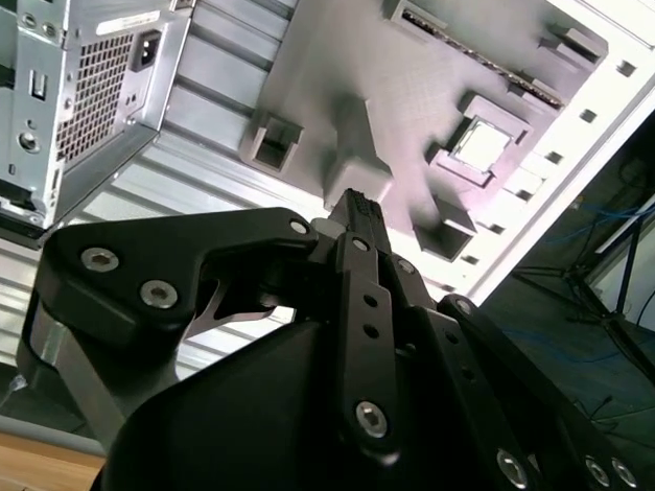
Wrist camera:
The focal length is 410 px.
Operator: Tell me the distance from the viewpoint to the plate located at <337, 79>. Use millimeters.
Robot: About 315 millimeters
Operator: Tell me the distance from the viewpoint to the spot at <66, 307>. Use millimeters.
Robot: About 71 millimeters
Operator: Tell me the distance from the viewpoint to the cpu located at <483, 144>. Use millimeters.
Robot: About 328 millimeters
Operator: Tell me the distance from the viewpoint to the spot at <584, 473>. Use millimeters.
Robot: About 78 millimeters
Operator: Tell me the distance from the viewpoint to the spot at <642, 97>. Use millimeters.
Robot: About 327 millimeters
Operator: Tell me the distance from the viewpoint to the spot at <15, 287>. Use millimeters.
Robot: About 439 millimeters
